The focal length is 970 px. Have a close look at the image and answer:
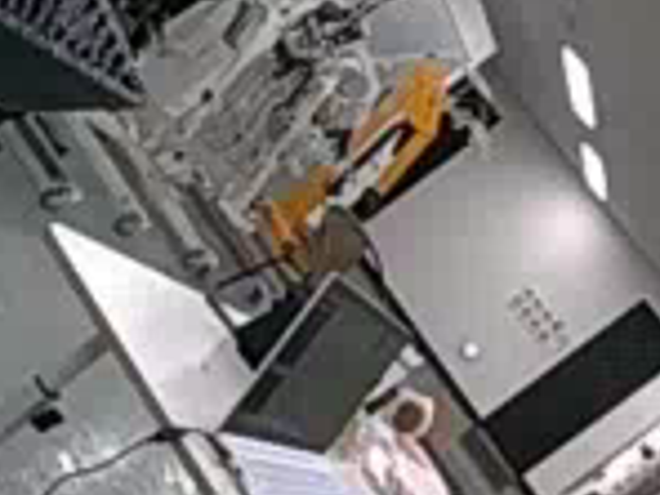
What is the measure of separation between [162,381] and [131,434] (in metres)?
1.828

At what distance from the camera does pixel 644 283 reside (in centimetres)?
806.1

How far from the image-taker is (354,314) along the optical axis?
123.1 centimetres

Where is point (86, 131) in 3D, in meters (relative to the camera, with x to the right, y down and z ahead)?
(-1.016, -0.485, 4.430)

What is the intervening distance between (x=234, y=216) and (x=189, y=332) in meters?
4.484

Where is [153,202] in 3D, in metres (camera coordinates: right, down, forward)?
(-0.779, -0.192, 4.632)

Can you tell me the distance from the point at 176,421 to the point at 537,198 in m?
7.502

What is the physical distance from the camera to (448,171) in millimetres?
8462

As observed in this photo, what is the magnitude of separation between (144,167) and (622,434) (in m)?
5.017

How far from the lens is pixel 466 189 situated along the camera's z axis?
841.7cm

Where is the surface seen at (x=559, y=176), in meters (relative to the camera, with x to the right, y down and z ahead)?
(2.000, -0.621, 8.307)

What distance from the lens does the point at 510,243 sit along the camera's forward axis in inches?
326.24

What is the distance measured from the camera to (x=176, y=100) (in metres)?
5.605

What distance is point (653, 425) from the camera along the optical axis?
26.063ft

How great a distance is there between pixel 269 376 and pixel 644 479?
7535mm

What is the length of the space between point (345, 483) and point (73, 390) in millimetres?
1526

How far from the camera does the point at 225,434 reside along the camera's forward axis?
114.5 cm

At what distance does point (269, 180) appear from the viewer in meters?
6.426
